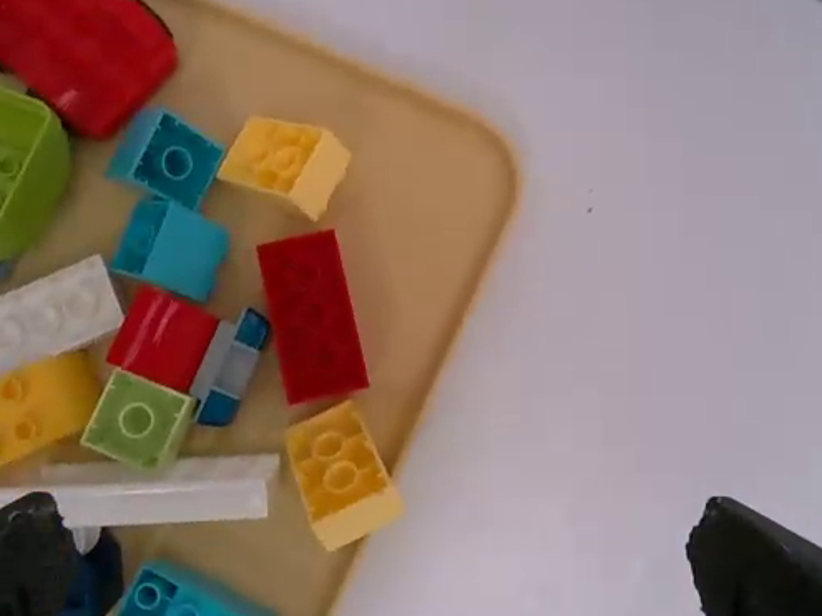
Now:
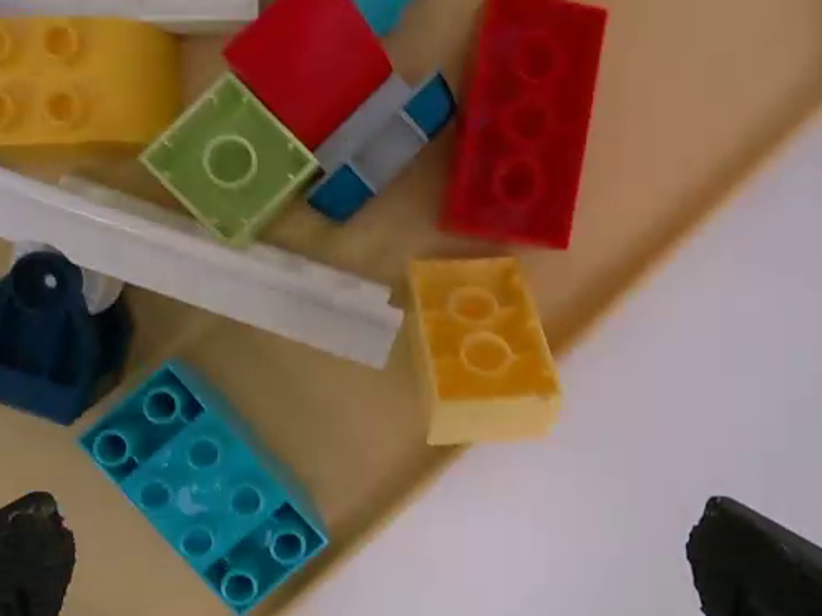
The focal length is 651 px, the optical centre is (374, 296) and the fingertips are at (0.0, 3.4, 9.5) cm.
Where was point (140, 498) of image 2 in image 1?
out of view
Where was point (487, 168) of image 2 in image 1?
[301, 354]
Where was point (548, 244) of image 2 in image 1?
[357, 387]
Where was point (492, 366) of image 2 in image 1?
[346, 484]
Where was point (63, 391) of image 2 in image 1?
[79, 610]
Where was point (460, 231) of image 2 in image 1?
[301, 401]
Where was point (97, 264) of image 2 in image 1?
[73, 524]
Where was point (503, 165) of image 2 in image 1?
[310, 347]
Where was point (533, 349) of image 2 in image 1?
[371, 460]
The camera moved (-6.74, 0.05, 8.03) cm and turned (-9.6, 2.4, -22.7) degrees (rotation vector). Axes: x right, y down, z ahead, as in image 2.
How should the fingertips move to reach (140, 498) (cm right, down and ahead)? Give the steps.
Same point in image 1: out of view, so can't triangulate
Depth by eye ≈ 16.3 cm
Right of the camera = (x - centre x) · depth / focal length = (140 - 374) · 16.3 / 651 = -5.9 cm
Down from the camera = (y - centre y) · depth / focal length = (498 - 296) · 16.3 / 651 = 5.1 cm
Offset = (right, down, depth) - fingertips = (-5.9, 5.1, 16.3) - (0.0, 3.4, 9.5) = (-5.9, 1.7, 6.8) cm
Would closing now pinch that exact spot? no
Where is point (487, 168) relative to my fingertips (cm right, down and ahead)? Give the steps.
Same point in image 1: (301, 354)
Lens distortion: small
Corrected for the turn = (301, 354) rotated by (9.6, -2.4, 22.7) degrees = (278, 209)
Disparity in x = 278 - 487 = -209 px
Pixels from centre = 278 - 374 = -96 px
Depth = (focal length · move right - pixels from centre · move ahead) / disparity = (651 · (-6.74) - (-96) · 8.03) / (-209) = (-4387.74 - (-770.88)) / (-209) = -3616.86 / (-209) = 17.3 cm
Right of the camera = (x - centre x) · depth / focal length = (487 - 374) · 17.3 / 651 = 3.0 cm
Down from the camera = (y - centre y) · depth / focal length = (168 - 296) · 17.3 / 651 = -3.4 cm
Offset = (right, down, depth) - fingertips = (3.0, -3.4, 17.3) - (0.0, 3.4, 9.5) = (3.0, -6.8, 7.8) cm
Would closing now pinch that exact spot? no
